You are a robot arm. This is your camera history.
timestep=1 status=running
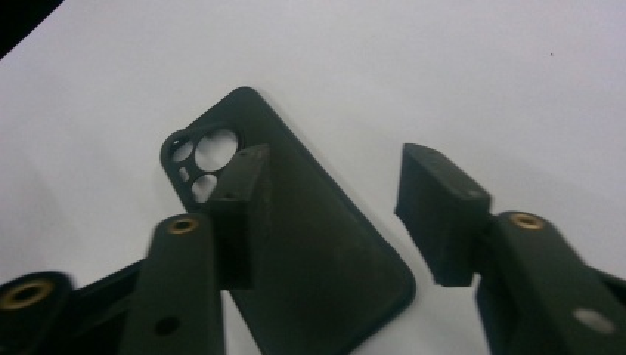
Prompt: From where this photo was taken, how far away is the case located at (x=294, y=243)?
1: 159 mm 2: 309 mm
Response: 1

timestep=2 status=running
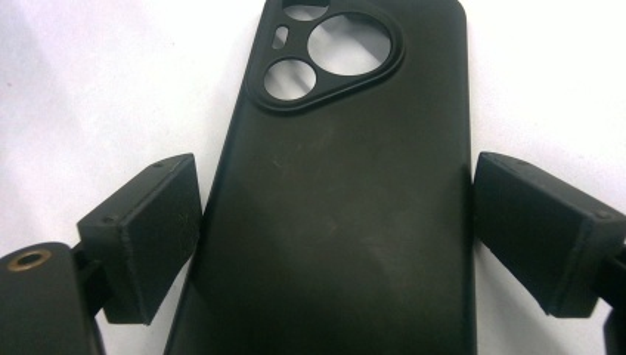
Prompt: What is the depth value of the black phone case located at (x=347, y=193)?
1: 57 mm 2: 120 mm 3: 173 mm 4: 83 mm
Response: 4

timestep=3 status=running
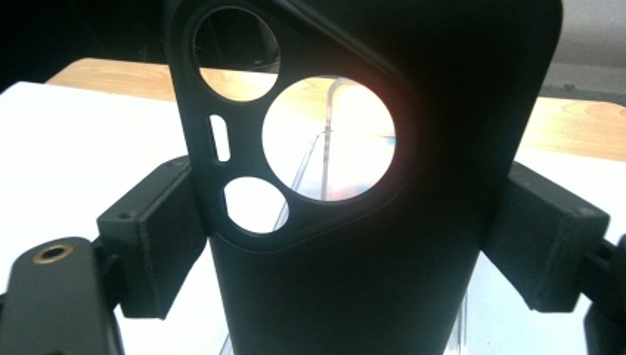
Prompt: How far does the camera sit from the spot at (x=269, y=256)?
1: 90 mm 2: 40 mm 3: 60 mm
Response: 1

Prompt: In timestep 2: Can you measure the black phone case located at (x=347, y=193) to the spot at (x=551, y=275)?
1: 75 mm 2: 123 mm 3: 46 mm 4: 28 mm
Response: 3

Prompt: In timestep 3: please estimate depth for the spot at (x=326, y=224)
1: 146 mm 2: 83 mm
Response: 2

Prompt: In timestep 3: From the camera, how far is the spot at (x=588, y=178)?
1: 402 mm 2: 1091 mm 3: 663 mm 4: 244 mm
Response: 4

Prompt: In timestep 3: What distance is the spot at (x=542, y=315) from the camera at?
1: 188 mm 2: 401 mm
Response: 1

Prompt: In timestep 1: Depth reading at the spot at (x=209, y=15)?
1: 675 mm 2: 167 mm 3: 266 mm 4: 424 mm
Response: 3

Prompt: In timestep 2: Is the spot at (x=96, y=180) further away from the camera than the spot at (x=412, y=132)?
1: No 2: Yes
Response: 2

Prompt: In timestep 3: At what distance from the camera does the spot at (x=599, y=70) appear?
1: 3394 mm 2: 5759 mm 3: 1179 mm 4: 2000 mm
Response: 3

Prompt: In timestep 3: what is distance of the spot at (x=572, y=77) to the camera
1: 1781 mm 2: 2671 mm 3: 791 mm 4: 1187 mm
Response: 4

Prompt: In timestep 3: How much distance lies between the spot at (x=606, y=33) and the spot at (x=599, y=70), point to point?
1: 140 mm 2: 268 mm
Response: 1

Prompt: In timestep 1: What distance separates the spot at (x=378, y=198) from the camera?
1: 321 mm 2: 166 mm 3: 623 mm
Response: 2

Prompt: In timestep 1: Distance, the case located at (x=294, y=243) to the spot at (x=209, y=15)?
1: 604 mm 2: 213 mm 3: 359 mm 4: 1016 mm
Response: 2

